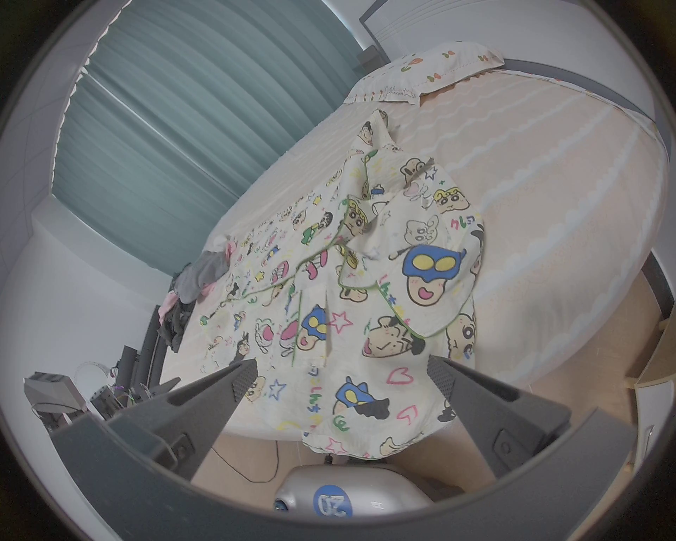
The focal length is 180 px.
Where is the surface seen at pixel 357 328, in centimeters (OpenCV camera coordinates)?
(2.0, 5.7, 17.7)

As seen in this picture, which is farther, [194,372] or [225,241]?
[225,241]

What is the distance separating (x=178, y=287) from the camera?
22.00 inches

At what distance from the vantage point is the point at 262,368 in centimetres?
22.6

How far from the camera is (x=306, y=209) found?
1.226ft

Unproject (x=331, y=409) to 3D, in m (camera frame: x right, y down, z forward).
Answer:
(-0.005, 0.131, 0.147)

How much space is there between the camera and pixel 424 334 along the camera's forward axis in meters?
0.13

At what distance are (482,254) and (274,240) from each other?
38.6cm

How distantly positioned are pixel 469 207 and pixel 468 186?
50mm

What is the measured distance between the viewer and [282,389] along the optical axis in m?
0.16

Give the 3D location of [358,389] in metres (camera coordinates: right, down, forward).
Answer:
(0.018, 0.102, 0.139)

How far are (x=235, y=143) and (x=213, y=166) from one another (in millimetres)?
288

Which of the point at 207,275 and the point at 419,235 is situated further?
the point at 207,275

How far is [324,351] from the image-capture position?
0.17 m

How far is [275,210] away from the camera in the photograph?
51.7 centimetres

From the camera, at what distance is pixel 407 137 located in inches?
11.66

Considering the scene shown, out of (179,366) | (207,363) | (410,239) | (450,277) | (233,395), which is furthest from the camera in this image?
(179,366)

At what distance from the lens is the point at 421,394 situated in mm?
118

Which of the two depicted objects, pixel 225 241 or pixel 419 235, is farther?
pixel 225 241

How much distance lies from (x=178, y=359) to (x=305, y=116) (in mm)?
1742

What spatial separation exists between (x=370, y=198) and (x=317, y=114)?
1.48 metres

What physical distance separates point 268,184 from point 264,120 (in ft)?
2.75

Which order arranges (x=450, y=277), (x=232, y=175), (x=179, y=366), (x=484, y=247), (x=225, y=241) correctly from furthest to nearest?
(x=232, y=175), (x=225, y=241), (x=179, y=366), (x=484, y=247), (x=450, y=277)
